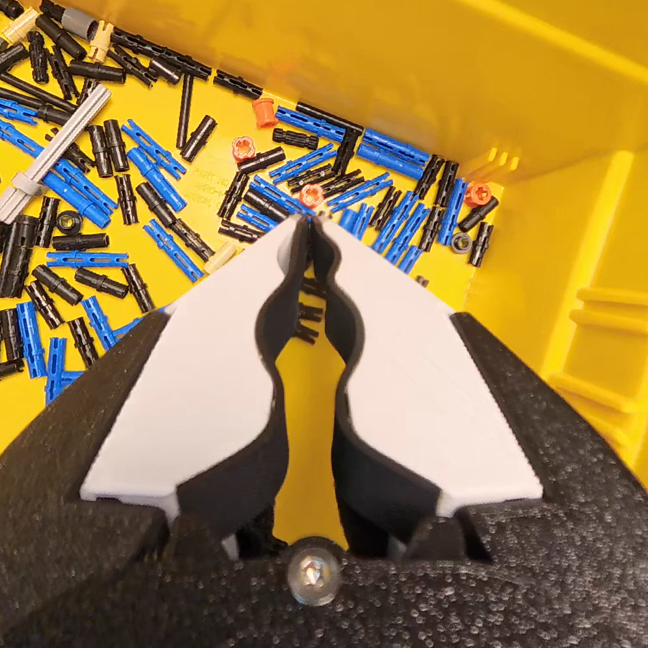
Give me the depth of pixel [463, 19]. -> 90 millimetres
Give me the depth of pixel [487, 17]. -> 88 millimetres
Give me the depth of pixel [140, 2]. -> 120 millimetres
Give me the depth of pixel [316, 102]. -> 146 millimetres
